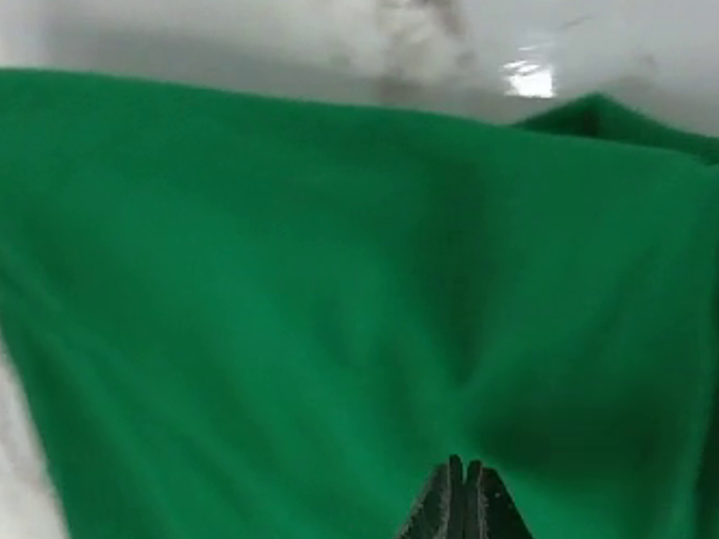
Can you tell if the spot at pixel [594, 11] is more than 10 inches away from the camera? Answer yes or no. no
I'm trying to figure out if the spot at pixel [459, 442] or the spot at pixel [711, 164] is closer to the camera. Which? spot at pixel [711, 164]
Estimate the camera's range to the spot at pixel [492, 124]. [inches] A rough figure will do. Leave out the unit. 6
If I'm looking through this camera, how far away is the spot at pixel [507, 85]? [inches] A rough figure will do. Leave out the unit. 7
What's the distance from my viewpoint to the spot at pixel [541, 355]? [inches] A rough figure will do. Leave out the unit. 6
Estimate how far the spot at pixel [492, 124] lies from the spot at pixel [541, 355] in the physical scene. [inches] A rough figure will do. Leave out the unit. 2
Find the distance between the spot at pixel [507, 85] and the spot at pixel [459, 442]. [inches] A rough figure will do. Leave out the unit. 3
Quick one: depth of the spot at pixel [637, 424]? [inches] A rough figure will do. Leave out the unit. 6
